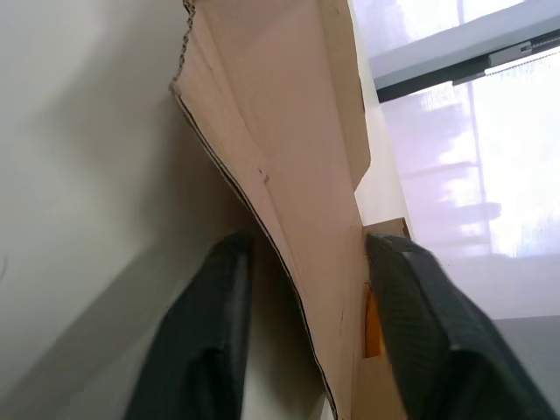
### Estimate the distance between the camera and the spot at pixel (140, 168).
0.090 m.

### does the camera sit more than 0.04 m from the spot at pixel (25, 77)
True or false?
True.

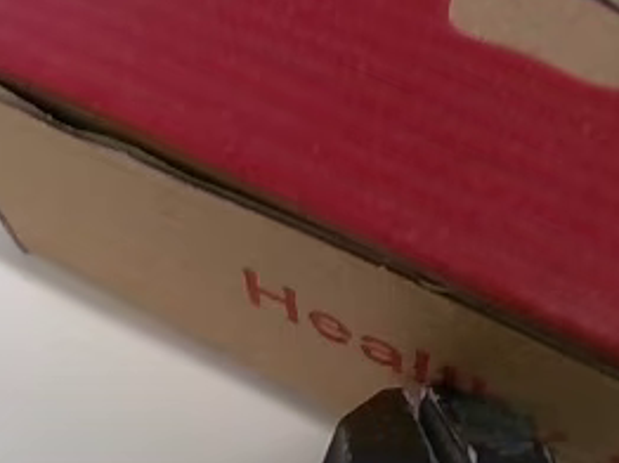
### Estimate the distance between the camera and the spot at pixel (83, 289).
0.132 m.

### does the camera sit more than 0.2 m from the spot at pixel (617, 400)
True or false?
False.

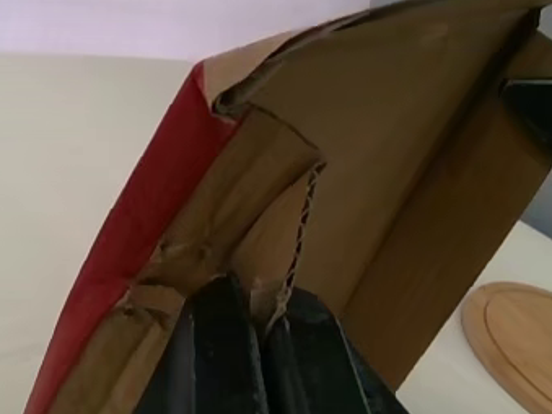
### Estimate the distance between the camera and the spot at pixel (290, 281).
0.082 m.

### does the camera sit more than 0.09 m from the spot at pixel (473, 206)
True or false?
True.

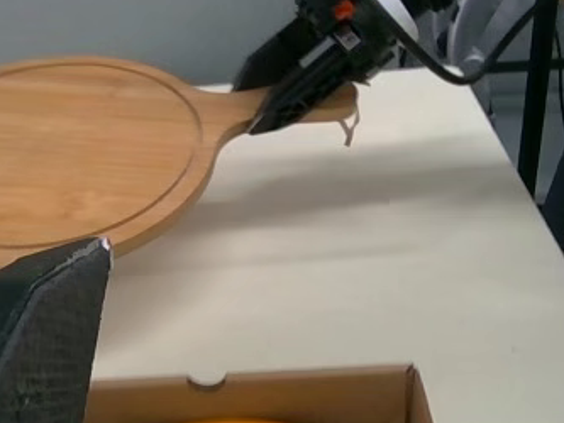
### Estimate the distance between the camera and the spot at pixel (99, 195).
0.377 m.

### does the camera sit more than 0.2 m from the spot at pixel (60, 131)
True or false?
True.

